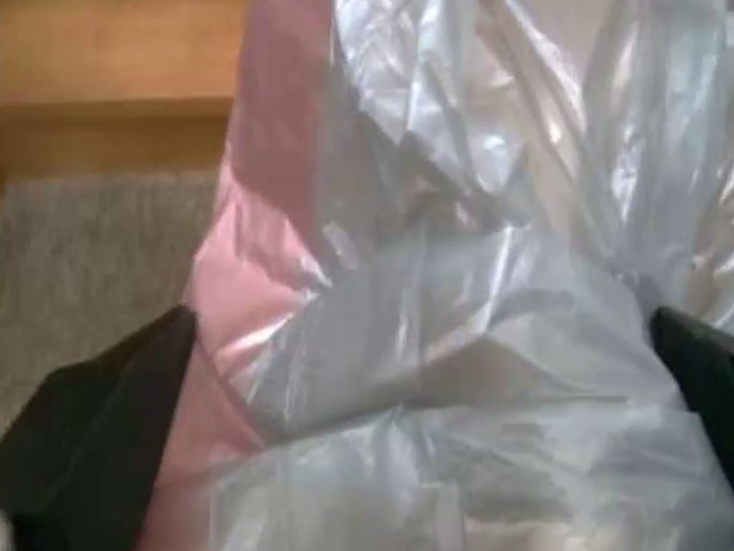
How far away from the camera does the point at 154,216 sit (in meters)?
0.429

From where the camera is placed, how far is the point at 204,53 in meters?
0.411

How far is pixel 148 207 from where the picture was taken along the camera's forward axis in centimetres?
43.2

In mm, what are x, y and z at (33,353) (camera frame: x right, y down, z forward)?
(-215, 38, 392)

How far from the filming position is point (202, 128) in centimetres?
41.7

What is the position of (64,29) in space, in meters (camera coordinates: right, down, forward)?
(-0.201, -0.123, 0.412)

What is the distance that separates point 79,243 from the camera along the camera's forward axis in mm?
421

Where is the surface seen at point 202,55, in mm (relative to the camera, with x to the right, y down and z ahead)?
(-108, -108, 410)

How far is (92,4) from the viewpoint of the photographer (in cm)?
42.3

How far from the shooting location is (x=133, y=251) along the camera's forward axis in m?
0.420

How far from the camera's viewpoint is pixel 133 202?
433 mm

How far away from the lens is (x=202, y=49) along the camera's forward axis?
413mm
